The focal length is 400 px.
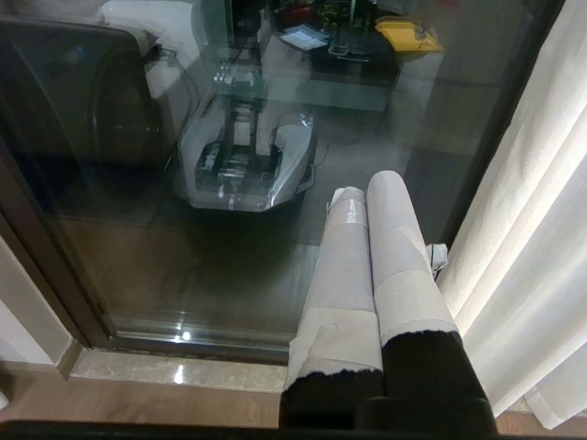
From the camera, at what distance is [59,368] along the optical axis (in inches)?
42.68

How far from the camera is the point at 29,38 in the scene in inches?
23.59

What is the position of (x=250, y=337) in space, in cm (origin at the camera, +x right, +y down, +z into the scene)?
(-11.6, 32.4, 110.2)

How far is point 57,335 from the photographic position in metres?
1.07

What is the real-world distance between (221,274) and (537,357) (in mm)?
681

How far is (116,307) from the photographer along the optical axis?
3.506 feet

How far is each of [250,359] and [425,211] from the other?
67.6 cm

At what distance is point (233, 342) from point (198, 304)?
171mm

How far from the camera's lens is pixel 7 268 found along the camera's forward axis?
904 mm

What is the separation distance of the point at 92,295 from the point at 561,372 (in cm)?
112.7

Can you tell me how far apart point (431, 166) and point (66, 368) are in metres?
1.06

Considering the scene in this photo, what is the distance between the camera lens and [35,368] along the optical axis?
3.570ft

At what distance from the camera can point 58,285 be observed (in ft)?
3.20

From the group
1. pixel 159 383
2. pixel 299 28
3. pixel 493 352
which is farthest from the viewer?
pixel 159 383

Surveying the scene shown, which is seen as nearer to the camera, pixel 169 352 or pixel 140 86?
pixel 140 86

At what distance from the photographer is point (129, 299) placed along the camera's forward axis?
3.407 feet

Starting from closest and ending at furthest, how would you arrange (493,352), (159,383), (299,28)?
(299,28)
(493,352)
(159,383)

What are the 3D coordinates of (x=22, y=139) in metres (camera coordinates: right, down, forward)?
(-0.462, -0.139, 0.723)

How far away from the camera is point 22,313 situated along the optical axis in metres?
0.96

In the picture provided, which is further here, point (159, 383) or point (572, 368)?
point (159, 383)

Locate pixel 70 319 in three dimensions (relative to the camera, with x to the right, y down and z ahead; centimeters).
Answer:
(-56.7, 25.5, 106.8)

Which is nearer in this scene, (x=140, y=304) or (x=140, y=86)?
(x=140, y=86)

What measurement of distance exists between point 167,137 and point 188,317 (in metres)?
0.55
